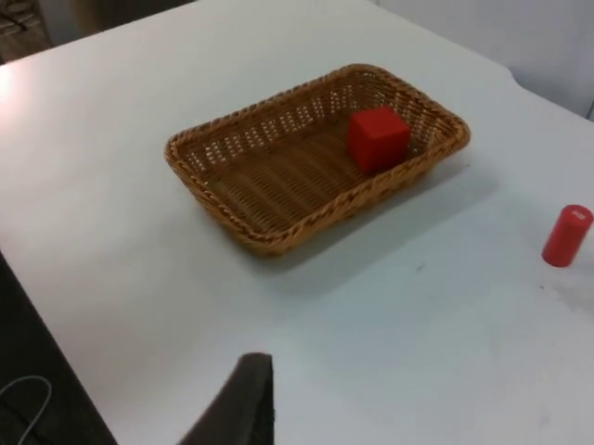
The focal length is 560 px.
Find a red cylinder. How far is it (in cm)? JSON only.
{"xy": [566, 236], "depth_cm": 53.4}
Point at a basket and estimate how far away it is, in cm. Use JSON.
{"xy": [270, 236], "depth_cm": 51.0}
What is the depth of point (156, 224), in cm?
60.0
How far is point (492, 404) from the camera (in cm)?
45.9
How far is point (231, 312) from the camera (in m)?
0.521
